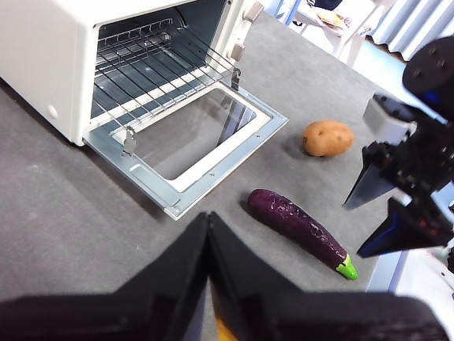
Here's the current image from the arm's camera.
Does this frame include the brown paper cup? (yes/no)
No
